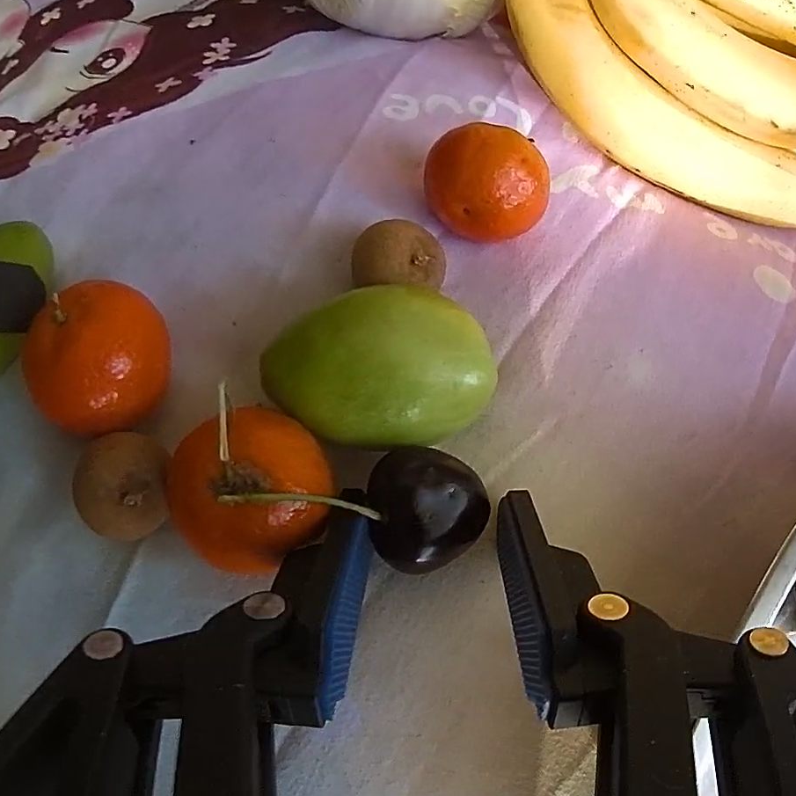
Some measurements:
### Between the dark cherry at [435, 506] and the bigger green fruit at [386, 367], which is wider in real life?
bigger green fruit

### From the bigger green fruit at [386, 367] to the dark cherry at [435, 506]: what is the 3D move in camera-relative left/right, up/down and forward/back? In mm, please. No need to be exact.
right 10 / down 29 / back 3

